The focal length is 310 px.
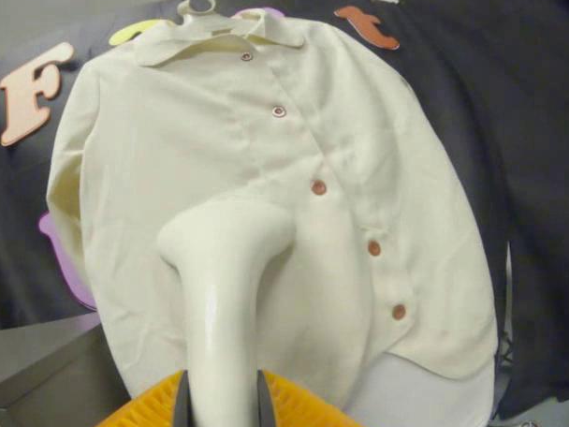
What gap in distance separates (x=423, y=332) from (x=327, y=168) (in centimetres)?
21.3

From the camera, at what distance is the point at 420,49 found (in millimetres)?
866

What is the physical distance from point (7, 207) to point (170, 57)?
61.1 cm

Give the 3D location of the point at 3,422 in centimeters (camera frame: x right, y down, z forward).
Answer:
(-13.6, 12.0, 6.5)

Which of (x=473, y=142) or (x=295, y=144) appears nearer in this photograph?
(x=295, y=144)

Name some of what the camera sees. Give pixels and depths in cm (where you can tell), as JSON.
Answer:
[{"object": "hanger", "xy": [196, 9]}, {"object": "garment steamer", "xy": [220, 306]}, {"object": "shirt", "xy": [332, 257], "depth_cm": 27.7}]

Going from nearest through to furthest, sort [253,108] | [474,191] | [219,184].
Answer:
1. [219,184]
2. [253,108]
3. [474,191]

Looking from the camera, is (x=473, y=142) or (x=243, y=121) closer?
(x=243, y=121)

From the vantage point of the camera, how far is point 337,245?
281 millimetres

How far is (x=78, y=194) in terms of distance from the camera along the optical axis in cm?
24.5

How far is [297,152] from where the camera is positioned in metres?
0.300

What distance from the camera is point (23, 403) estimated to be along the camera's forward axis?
0.087 m

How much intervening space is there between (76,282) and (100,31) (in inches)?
33.50

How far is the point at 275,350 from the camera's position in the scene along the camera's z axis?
0.778ft

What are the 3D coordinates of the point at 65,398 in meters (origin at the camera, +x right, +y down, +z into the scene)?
(-0.137, 0.138, 0.125)

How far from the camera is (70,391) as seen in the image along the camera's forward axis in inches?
5.28

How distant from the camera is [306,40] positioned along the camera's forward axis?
373mm

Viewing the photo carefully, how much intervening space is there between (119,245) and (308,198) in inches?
7.05
